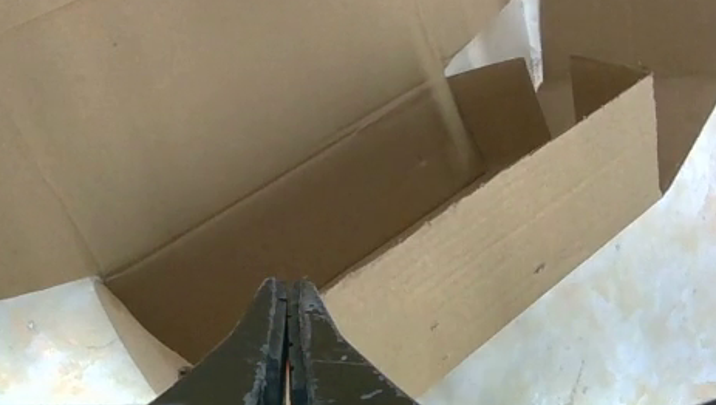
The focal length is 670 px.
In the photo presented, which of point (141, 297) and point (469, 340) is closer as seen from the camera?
point (469, 340)

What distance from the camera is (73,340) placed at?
0.751 ft

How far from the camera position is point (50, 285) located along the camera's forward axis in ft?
0.736

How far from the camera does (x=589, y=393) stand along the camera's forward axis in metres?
0.366

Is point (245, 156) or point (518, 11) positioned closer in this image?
point (245, 156)

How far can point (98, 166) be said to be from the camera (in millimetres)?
232

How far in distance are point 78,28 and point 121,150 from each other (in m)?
0.045

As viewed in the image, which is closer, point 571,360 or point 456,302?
point 456,302

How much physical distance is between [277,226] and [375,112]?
2.61 inches

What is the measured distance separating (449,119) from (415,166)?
0.028 meters

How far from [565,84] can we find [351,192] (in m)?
0.106

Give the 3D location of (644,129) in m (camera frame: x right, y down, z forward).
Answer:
(0.098, -0.025, 0.241)

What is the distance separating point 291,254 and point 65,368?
0.317 ft

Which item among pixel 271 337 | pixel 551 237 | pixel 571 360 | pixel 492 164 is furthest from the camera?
pixel 571 360

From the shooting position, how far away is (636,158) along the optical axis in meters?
0.240

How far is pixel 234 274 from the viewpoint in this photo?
25.9 cm

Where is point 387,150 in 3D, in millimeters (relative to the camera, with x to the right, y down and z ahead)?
(12, -22, 295)

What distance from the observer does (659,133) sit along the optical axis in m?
0.268

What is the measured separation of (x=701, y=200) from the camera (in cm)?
40.7

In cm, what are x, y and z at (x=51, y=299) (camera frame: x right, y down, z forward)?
(-10.8, 3.4, 22.5)

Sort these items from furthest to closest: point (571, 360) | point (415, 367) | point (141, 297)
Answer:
point (571, 360) > point (141, 297) > point (415, 367)

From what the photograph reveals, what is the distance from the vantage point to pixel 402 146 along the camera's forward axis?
0.298 m
